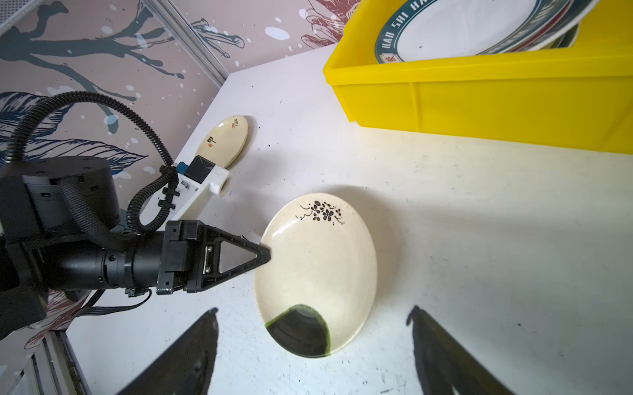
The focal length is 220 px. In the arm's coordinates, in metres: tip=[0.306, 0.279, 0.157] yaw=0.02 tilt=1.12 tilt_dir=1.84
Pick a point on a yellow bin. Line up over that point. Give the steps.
Yellow bin: pixel (550, 96)
Spot straight below the gripper: (388, 340)
Offset right in the image ≈ 0.164 m
Offset up in the image ≈ 0.145 m
Image right, in the arm's axes = (cos(yaw), sin(yaw)) = (cos(0.02), sin(0.02)) = (1.000, 0.020)
Image up, in the arm's axes = (-sin(yaw), cos(yaw)) = (-0.020, 1.000)
Move = offset right * image right + offset up * image up = 0.164 * (1.000, 0.020) + 0.145 * (-0.020, 1.000) = (0.161, 0.148) m
Target = tip + move = (0.306, 0.279) + (0.161, 0.148) = (0.467, 0.427) m
Distance to move = sqrt(0.161^2 + 0.148^2) = 0.219 m
Lined up before the move (within 0.02 m)? 0.219 >= 0.02, so no
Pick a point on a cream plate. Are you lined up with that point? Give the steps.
Cream plate: pixel (315, 284)
Spot straight below the gripper: (388, 340)
Offset right in the image ≈ -0.066 m
Offset up in the image ≈ 0.049 m
Image right, in the arm's axes = (cos(yaw), sin(yaw)) = (cos(0.02), sin(0.02)) = (1.000, 0.020)
Image up, in the arm's axes = (-sin(yaw), cos(yaw)) = (-0.020, 1.000)
Move = offset right * image right + offset up * image up = -0.066 * (1.000, 0.020) + 0.049 * (-0.020, 1.000) = (-0.067, 0.048) m
Target = tip + move = (0.306, 0.279) + (-0.067, 0.048) = (0.239, 0.327) m
Distance to move = sqrt((-0.067)^2 + 0.048^2) = 0.082 m
Lined up (within 0.02 m)? 0.082 >= 0.02, so no
